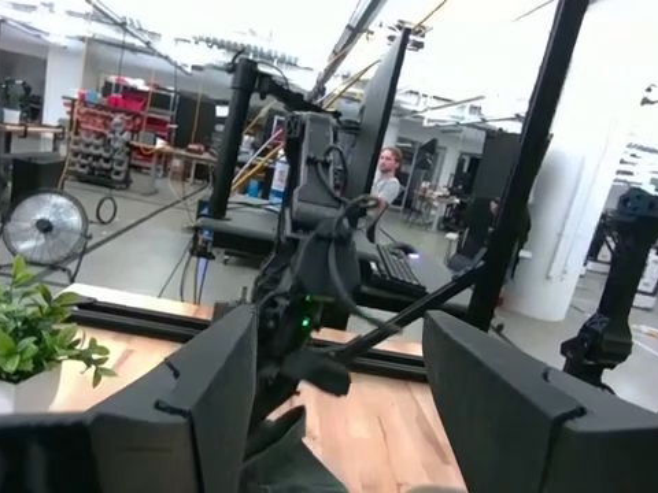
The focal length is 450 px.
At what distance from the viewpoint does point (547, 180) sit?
346.0cm

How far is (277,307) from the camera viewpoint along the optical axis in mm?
397

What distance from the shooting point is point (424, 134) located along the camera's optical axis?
12.703 ft

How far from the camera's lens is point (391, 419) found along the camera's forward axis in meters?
0.581

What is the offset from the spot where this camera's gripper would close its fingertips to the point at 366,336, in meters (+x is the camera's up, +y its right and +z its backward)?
(-0.126, 0.056, -0.619)

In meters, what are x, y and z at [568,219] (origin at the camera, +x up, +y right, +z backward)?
(0.199, 1.785, -3.409)

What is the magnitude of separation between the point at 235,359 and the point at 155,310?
67.8cm

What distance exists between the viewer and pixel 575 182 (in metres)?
3.393

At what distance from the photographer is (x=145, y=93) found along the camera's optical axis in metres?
3.614

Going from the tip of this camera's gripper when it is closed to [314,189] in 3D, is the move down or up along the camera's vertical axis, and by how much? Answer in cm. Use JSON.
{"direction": "up", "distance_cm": 8.0}

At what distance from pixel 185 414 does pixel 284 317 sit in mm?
337

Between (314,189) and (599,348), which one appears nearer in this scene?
(314,189)

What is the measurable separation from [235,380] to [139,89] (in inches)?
160.47

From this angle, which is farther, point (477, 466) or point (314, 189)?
point (314, 189)

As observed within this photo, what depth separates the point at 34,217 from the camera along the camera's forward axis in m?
2.242

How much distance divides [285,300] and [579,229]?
3.545 m

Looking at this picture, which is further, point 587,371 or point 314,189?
point 587,371

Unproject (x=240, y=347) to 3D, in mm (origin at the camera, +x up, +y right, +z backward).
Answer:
(-19, -17, -84)

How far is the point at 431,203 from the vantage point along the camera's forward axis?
3951 mm

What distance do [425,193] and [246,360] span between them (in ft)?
13.078

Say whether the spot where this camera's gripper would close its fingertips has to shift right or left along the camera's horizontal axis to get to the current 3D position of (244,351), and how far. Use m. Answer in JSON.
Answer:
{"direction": "left", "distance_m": 0.021}

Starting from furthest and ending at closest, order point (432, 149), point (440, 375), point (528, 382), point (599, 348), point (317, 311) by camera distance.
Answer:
point (432, 149) → point (599, 348) → point (317, 311) → point (440, 375) → point (528, 382)

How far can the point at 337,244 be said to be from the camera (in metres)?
0.395

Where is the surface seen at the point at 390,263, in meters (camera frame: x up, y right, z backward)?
(-0.040, 0.138, -1.030)

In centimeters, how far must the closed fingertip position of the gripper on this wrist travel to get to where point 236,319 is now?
2.8

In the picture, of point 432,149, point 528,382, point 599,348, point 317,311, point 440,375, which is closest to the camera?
point 528,382

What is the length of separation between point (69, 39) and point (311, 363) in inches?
167.21
